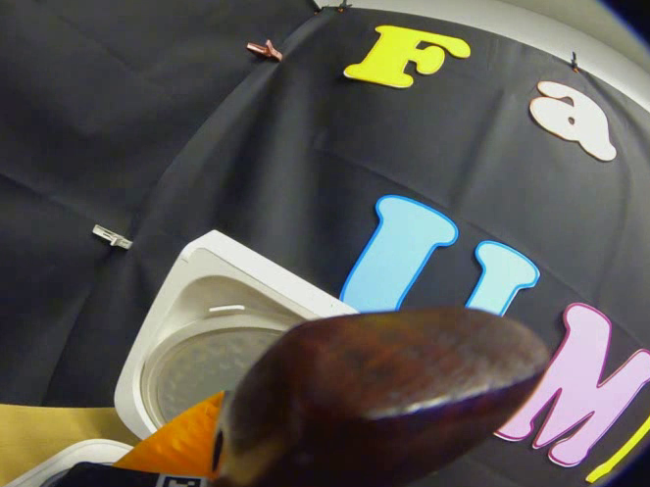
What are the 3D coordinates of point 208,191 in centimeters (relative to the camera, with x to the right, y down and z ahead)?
(-24.5, -12.8, 62.7)

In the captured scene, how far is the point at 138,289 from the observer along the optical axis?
1.933ft

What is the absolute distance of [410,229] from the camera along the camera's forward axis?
571 mm

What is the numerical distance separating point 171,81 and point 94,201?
407 millimetres

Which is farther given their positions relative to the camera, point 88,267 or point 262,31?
point 262,31

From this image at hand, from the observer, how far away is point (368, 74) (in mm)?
670

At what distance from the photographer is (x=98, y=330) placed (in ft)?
1.870

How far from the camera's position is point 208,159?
64.2 centimetres

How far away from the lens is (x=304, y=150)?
0.635 meters

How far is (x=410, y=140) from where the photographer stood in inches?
24.50

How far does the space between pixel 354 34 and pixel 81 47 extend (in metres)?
0.730

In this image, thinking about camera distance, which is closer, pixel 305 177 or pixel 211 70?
pixel 305 177

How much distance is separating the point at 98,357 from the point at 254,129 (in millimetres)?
722

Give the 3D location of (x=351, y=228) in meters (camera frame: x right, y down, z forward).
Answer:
(0.051, -0.031, 0.593)

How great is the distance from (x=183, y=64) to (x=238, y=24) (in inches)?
9.77

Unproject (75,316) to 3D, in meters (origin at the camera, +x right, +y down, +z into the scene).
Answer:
(-0.607, 0.210, 0.579)

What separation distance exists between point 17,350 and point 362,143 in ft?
3.533

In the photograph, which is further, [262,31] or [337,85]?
[262,31]

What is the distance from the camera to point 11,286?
19.29 inches

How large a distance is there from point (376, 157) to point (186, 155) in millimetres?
427

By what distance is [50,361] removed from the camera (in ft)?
1.797
